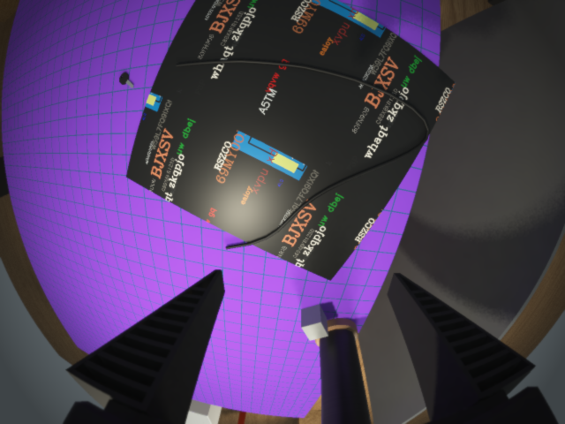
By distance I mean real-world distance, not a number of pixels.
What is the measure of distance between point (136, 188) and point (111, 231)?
13.1cm

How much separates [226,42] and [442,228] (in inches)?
29.03

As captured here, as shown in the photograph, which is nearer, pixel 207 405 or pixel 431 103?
pixel 431 103

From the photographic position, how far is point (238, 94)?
0.904 ft

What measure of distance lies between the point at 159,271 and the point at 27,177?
0.503 meters

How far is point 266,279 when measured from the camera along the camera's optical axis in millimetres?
386

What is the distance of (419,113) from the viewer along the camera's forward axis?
0.261 m

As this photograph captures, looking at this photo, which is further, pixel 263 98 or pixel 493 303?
pixel 493 303

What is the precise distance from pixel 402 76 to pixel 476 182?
43.2 centimetres

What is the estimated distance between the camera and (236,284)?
396 mm

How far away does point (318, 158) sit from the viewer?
303mm

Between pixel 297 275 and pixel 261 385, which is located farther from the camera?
pixel 261 385

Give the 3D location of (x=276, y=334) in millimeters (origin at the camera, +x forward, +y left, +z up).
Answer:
(443, 12, -259)

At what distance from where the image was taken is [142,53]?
252 mm

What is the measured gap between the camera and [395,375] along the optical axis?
64.1 cm

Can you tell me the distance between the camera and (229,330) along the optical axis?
17.73 inches

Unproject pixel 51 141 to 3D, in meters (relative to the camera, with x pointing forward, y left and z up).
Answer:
(0.309, 0.508, 0.155)
